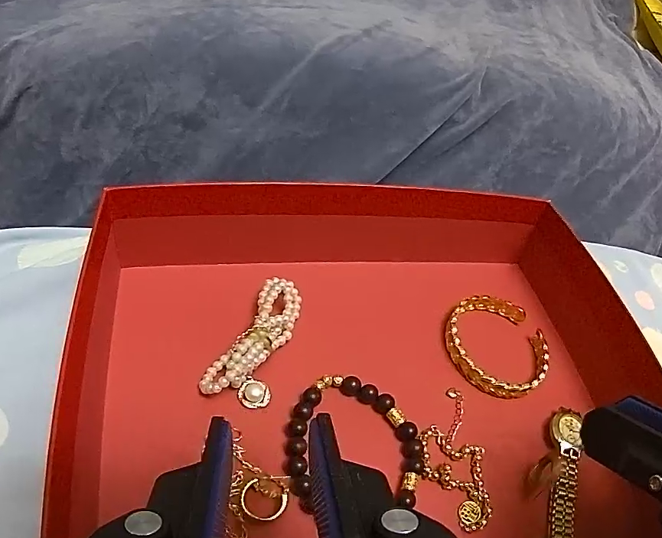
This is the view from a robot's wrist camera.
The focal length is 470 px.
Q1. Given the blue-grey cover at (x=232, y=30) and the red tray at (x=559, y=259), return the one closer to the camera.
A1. red tray

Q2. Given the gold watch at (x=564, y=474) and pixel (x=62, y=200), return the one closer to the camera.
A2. gold watch at (x=564, y=474)

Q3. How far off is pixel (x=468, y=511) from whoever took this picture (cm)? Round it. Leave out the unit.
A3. 17

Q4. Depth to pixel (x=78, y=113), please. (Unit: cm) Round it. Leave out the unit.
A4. 55

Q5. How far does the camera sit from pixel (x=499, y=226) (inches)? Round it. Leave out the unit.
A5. 10

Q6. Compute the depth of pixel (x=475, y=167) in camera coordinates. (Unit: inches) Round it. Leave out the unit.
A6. 29

